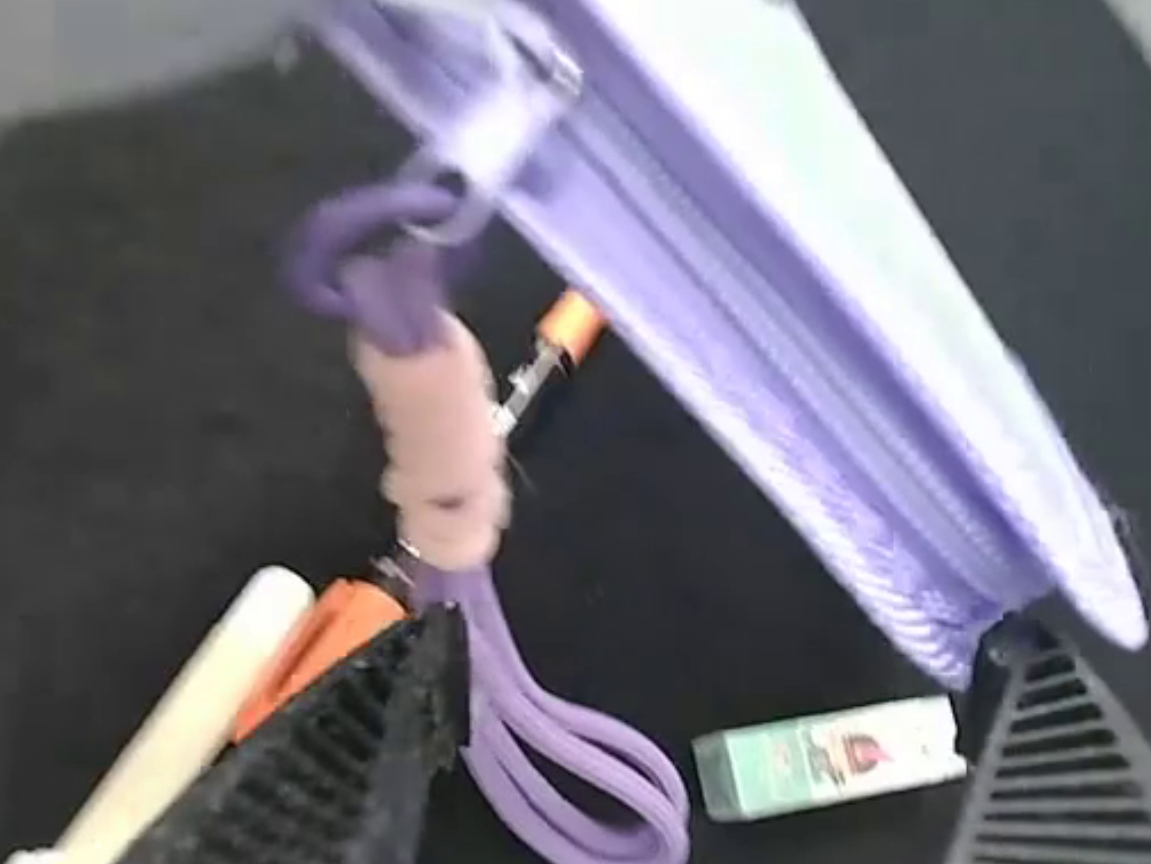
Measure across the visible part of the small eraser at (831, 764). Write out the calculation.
Real span ≈ 1.9 cm
Opposite edges: (822, 713), (838, 803)
Apparent span = √((838 - 822)² + (803 - 713)²) = 91 px
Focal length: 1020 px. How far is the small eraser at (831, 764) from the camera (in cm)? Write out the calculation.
Distance = focal length · real span / apparent span = 1020 · 1.9 / 91 = 21.3 cm
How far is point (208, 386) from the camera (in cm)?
20.6
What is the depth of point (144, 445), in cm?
19.7
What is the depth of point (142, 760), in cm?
17.7
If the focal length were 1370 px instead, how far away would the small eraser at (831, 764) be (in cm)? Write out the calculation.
Distance = focal length · real span / apparent span = 1370 · 1.9 / 91 = 28.6 cm
